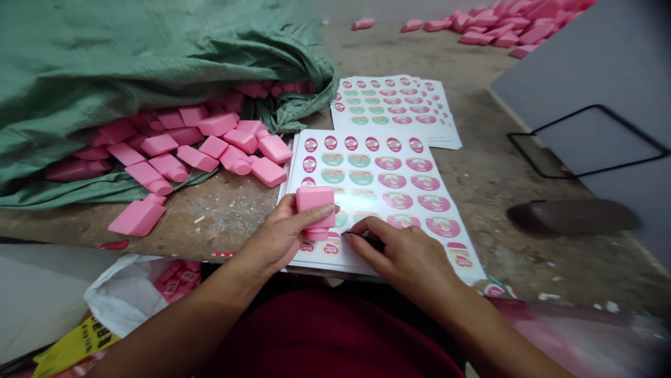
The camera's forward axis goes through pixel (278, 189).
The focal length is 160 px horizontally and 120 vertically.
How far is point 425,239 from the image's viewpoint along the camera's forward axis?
0.168 meters

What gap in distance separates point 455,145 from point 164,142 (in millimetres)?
583

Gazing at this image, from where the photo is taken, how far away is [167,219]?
0.285 metres

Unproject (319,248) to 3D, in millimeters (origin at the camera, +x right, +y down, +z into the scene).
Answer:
(56, 108, 225)

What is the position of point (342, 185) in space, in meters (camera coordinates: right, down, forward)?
(0.105, -0.008, 0.273)

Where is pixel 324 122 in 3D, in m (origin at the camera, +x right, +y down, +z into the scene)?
(0.109, -0.209, 0.393)

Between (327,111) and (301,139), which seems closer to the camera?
(301,139)

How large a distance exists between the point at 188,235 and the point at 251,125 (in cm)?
28.9

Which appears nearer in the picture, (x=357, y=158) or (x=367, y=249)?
(x=367, y=249)

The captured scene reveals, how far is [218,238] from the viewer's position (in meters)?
0.265

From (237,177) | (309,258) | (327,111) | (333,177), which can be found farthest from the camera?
(327,111)

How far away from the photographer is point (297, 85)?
0.373 meters

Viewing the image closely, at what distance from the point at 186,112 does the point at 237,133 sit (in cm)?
9.8

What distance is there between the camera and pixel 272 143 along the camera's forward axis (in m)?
0.303

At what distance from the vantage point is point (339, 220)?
0.242m

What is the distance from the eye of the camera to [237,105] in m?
0.400

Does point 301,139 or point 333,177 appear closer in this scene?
point 333,177

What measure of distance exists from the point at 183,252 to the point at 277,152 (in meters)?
0.269

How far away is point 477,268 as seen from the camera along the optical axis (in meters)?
0.208

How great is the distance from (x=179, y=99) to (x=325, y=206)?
0.320 metres

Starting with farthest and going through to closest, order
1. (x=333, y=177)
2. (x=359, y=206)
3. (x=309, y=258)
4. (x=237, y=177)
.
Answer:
(x=237, y=177) > (x=333, y=177) > (x=359, y=206) > (x=309, y=258)

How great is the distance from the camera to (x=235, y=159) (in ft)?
0.903

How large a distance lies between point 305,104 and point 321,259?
0.366 metres
